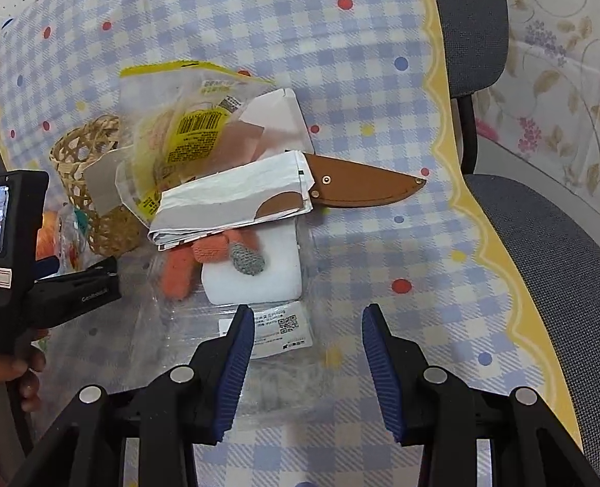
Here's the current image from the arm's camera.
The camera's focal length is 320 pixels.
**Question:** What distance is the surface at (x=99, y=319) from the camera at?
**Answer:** Somewhere near 243 mm.

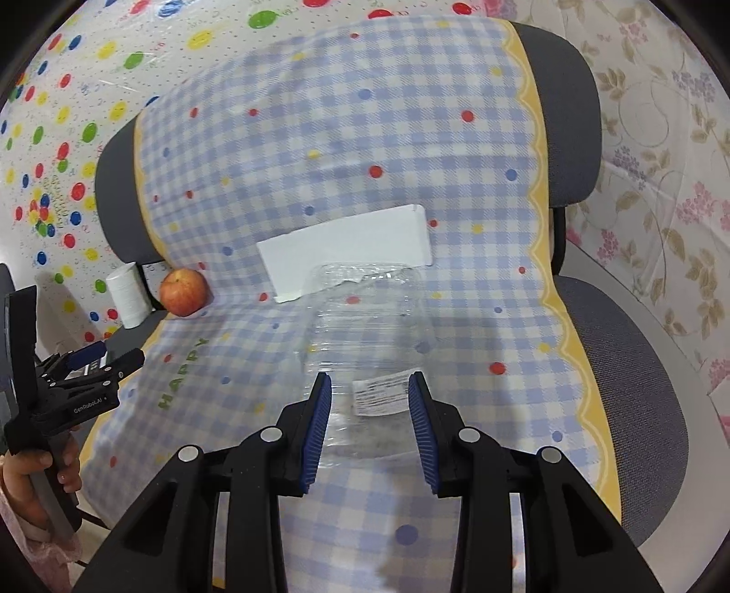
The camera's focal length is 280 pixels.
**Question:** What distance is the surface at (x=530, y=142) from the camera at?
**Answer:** Somewhere near 245 mm.

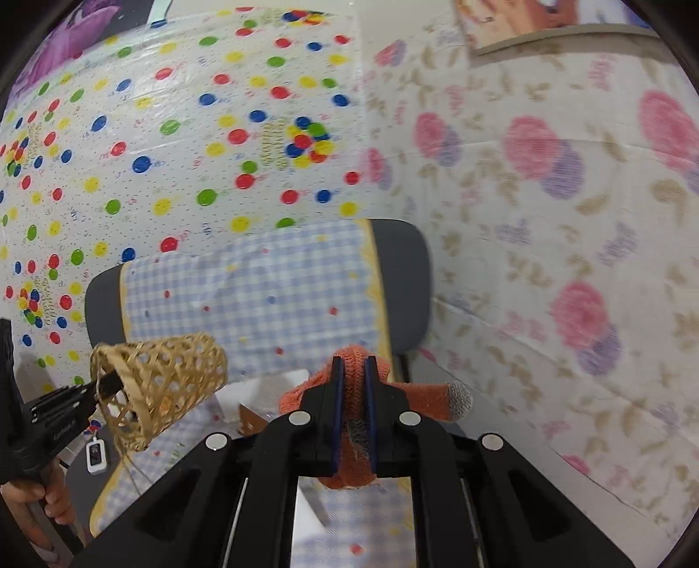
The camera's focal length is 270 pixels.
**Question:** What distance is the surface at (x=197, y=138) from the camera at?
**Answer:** Somewhere near 511 mm.

